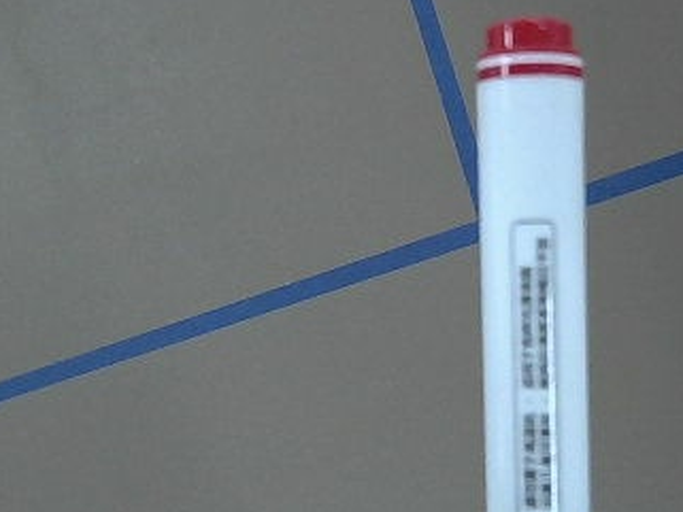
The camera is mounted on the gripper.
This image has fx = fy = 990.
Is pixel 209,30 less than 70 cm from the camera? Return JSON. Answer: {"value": true}
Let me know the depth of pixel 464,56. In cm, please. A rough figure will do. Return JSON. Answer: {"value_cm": 46}
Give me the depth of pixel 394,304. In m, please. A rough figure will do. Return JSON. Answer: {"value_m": 0.47}
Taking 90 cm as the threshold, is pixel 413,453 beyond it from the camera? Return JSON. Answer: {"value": false}
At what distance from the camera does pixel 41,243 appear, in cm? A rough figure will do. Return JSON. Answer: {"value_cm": 54}
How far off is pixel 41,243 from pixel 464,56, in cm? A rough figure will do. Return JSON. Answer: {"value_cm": 24}
